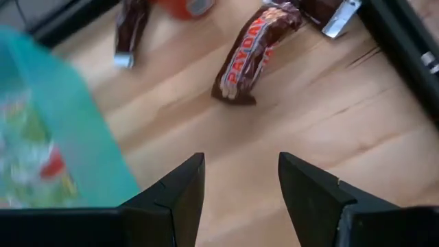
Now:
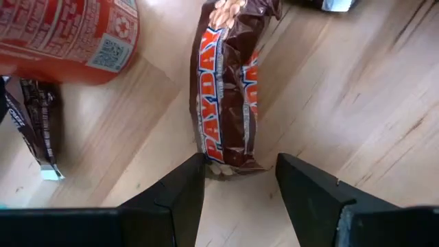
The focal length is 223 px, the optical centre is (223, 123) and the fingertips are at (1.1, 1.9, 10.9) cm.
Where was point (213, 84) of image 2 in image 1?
[251, 43]
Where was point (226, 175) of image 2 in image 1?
[229, 100]
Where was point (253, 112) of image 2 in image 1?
[261, 71]
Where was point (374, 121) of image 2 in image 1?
[322, 102]
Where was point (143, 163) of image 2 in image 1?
[181, 79]
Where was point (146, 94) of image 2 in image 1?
[200, 39]
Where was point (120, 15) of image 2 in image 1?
out of view
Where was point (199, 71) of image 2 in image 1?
[245, 35]
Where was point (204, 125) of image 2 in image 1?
[233, 63]
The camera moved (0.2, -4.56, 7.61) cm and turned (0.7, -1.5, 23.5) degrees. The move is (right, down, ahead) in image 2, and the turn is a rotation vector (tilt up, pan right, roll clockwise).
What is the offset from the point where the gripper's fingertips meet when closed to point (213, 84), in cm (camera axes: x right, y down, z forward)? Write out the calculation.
Same point in image 1: (251, 43)
Lens distortion: small
Corrected for the turn = (251, 43) rotated by (-0.7, 1.5, -23.5) degrees = (223, 40)
Shift in y = 40 − 84 = -44 px
Pixels from centre = 40 − 123 = -83 px
Depth = (focal length × move down − pixels from centre × move ahead) / shift = (223 × (-4.56) − (-83) × 7.61) / (-44) = (-1016.88 − (-631.63)) / (-44) = -385.25 / (-44) = 8.8 cm
Right of the camera = (x − centre x) × depth / focal length = (213 − 223) × 8.8 / 223 = -0.4 cm
Down from the camera = (y − centre y) × depth / focal length = (84 − 123) × 8.8 / 223 = -1.5 cm
From the fingertips = (right, down, depth) − fingertips = (-0.4, -1.5, 8.8) − (1.1, 1.9, 10.9) = (-1.5, -3.4, -2.1) cm
Would the fingertips close on that exact spot? no
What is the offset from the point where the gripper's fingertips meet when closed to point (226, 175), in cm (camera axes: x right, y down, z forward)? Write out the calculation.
Same point in image 1: (229, 100)
Lens distortion: small
Corrected for the turn = (229, 100) rotated by (-0.7, 1.5, -23.5) degrees = (226, 101)
Shift in y = 101 − 175 = -74 px
Pixels from centre = 101 − 123 = -22 px
Depth = (focal length × move down − pixels from centre × move ahead) / shift = (223 × (-4.56) − (-22) × 7.61) / (-74) = (-1016.88 − (-167.42)) / (-74) = -849.46 / (-74) = 11.5 cm
Right of the camera = (x − centre x) × depth / focal length = (226 − 223) × 11.5 / 223 = 0.2 cm
Down from the camera = (y − centre y) × depth / focal length = (175 − 123) × 11.5 / 223 = 2.7 cm
From the fingertips = (right, down, depth) − fingertips = (0.2, 2.7, 11.5) − (1.1, 1.9, 10.9) = (-0.9, 0.8, 0.6) cm
Would the fingertips close on that exact spot? yes
